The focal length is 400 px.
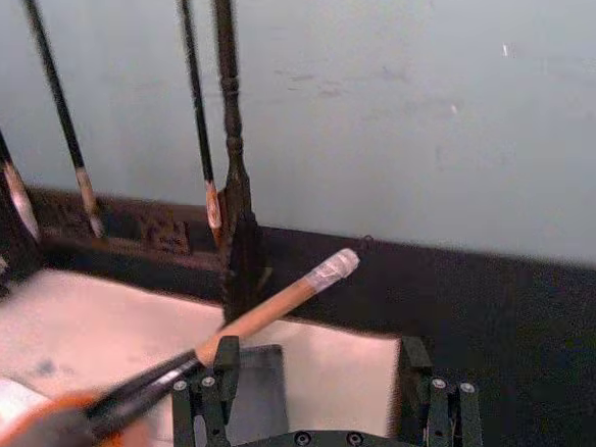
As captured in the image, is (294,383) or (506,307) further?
(506,307)

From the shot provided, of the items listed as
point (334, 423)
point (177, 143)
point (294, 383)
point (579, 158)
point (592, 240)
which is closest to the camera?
point (334, 423)

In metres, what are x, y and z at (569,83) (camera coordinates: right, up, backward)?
(0.235, 0.122, -0.342)

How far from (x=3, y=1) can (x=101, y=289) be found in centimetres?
36.7

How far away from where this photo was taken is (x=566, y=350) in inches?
12.48

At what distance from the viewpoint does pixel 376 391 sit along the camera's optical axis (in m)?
0.289

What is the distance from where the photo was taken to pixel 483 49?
34.9 cm

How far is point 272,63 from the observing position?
0.411m

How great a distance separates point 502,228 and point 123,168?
47.2 cm

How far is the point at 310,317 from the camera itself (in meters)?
0.361

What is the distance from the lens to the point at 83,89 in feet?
1.636

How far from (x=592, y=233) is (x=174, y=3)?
1.593ft

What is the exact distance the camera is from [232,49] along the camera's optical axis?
0.254 meters

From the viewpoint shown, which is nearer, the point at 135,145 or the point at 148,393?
the point at 148,393

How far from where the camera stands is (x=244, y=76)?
42.7 cm

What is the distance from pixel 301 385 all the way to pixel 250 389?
0.233ft

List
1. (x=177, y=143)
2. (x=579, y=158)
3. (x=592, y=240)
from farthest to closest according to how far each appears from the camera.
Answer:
(x=177, y=143) > (x=592, y=240) > (x=579, y=158)

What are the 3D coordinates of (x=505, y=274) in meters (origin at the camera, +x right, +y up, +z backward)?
(0.209, -0.051, -0.400)

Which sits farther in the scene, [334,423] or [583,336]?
[583,336]

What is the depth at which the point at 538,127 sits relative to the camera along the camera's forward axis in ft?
1.200

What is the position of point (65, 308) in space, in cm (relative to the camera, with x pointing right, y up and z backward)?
(-22.2, -8.1, -38.3)

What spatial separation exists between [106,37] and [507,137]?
0.444 metres

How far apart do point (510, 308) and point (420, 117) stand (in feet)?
0.649
